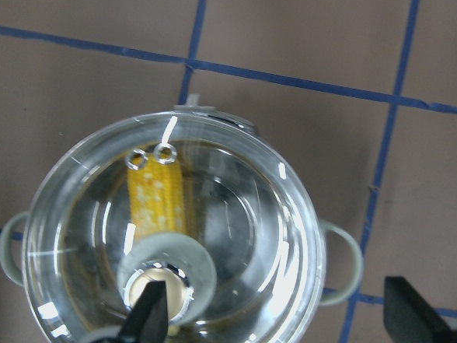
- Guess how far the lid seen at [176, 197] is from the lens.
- Estimated at 342 millimeters.
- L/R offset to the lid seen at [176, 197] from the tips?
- Estimate: 78 millimeters to the left.
